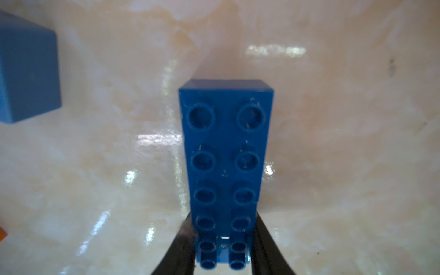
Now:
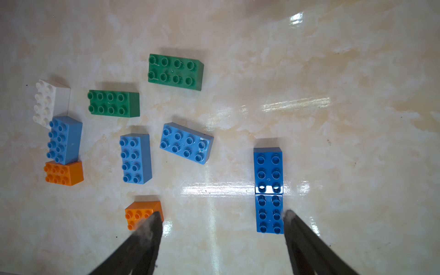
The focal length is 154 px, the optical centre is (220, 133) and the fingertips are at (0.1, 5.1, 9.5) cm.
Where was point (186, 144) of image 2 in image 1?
out of view
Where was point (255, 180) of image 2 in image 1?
[187, 170]
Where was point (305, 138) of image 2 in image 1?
[337, 45]
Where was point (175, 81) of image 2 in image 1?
out of view
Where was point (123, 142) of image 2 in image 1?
out of view
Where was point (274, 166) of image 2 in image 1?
[246, 135]
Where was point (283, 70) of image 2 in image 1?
out of view
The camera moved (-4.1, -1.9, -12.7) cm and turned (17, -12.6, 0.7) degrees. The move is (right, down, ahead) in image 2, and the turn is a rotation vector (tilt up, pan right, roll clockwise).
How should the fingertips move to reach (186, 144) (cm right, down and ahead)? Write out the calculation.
Match in image 1: out of view, so can't triangulate
Depth ≈ 19.6 cm
Right of the camera = (x - centre x) * depth / focal length = (186 - 220) * 19.6 / 154 = -4.3 cm
Down from the camera = (y - centre y) * depth / focal length = (144 - 133) * 19.6 / 154 = 1.4 cm
Offset = (right, down, depth) - fingertips = (-4.3, 1.4, 19.6) - (0.1, 5.1, 9.5) = (-4.4, -3.7, 10.1) cm
Is that point where the fingertips would close? no
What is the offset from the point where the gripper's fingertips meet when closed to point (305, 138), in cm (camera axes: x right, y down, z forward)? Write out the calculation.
Match in image 1: (337, 45)
Lens distortion: small
With the camera's turn undone = (337, 45) rotated by (-17, 12.6, -0.7) degrees = (379, 85)
Parallax in x = 379 - 305 = 74 px
Pixels from centre = 379 - 220 = 159 px
Depth = (focal length * move right - pixels from centre * move ahead) / parallax = (154 * (-4.1) - 159 * (-12.7)) / 74 = (-631.4 - (-2019.3)) / 74 = 1387.9 / 74 = 18.8 cm
Right of the camera = (x - centre x) * depth / focal length = (305 - 220) * 18.8 / 154 = 10.4 cm
Down from the camera = (y - centre y) * depth / focal length = (138 - 133) * 18.8 / 154 = 0.6 cm
Offset = (right, down, depth) - fingertips = (10.4, 0.6, 18.8) - (0.1, 5.1, 9.5) = (10.3, -4.5, 9.3) cm
Is that point where the fingertips would close? no
